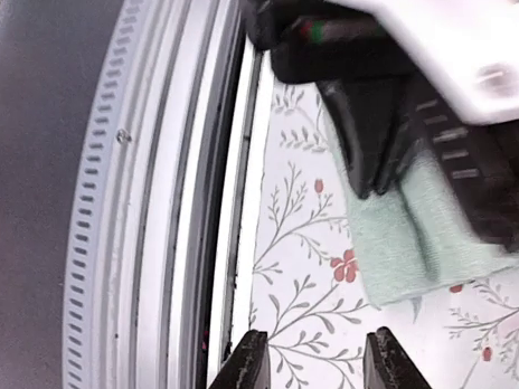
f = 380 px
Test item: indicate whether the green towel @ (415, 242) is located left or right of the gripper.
right

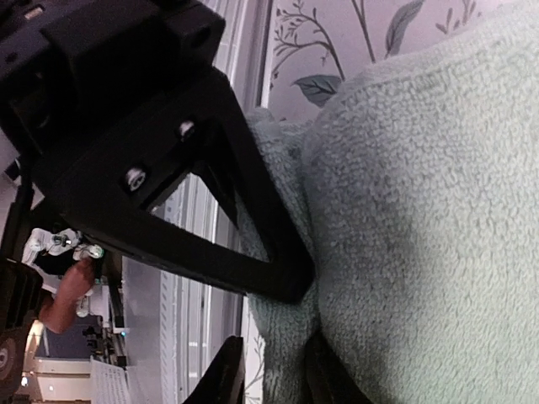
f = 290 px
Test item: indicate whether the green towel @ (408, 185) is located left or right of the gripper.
right

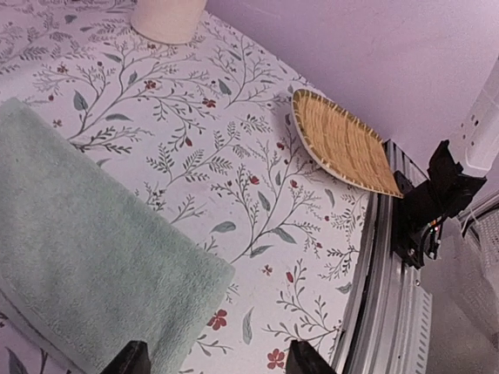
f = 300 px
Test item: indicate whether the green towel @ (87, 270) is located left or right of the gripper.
left

